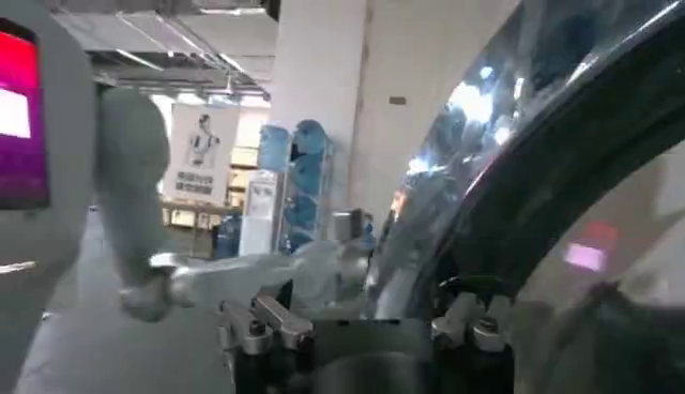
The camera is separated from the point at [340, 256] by 0.453 m.
